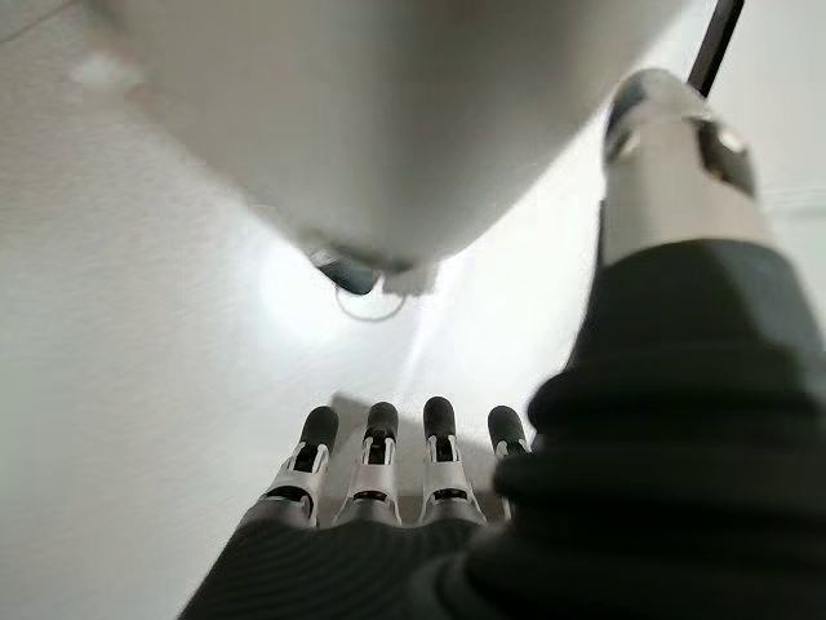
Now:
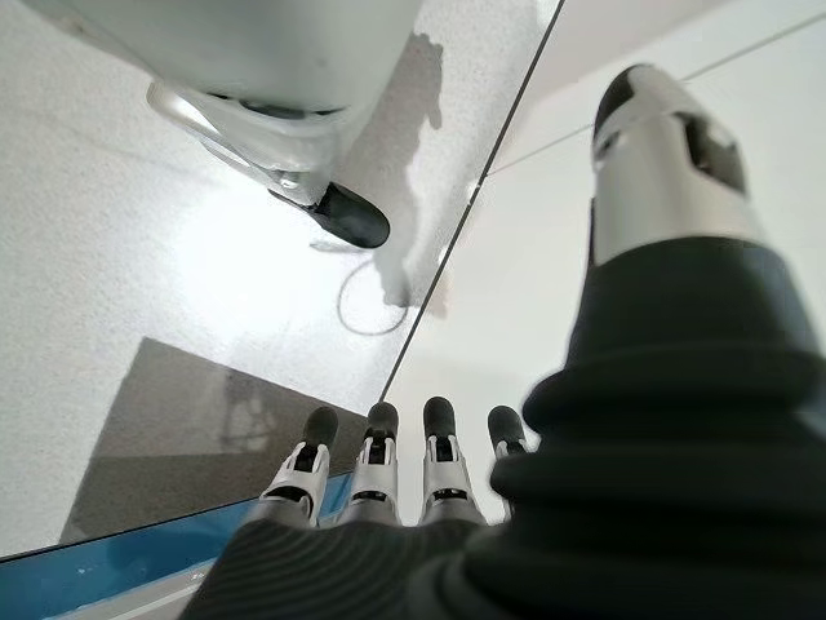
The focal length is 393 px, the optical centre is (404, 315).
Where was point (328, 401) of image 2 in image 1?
hidden
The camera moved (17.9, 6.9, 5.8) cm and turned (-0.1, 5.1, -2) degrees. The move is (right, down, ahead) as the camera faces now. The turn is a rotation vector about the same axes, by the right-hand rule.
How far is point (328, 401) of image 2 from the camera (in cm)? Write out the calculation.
Match in image 1: hidden, so can't triangulate
Depth ≈ 52.7 cm
